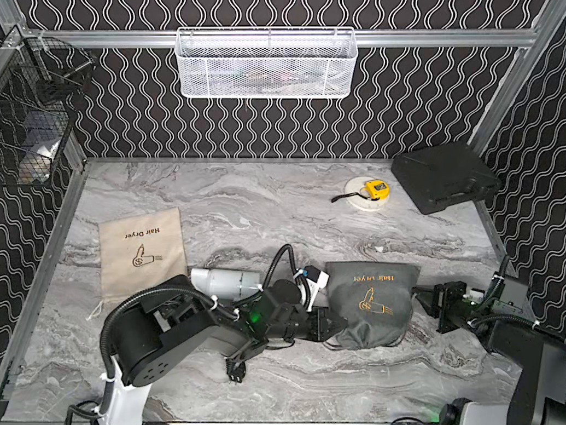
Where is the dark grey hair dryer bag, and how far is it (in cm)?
(371, 300), 88.1 cm
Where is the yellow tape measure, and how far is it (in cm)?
(378, 189), 112.5 cm
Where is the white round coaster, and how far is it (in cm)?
(356, 184), 116.8 cm
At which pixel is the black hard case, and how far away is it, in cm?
(436, 181), 111.8 cm
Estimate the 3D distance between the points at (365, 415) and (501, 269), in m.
0.38
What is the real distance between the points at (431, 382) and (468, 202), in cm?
51.6
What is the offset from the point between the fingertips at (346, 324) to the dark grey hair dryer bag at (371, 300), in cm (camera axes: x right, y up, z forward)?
6.1, 4.3, 2.7
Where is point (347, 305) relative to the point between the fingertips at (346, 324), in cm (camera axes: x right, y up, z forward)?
1.1, 3.1, 3.6
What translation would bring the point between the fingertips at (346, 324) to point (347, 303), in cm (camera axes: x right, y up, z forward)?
1.3, 3.4, 4.5
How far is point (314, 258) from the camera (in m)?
1.01
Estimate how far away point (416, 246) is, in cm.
104.3
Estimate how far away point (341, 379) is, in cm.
84.3
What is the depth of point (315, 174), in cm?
119.9
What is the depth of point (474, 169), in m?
1.14
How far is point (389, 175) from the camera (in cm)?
119.7
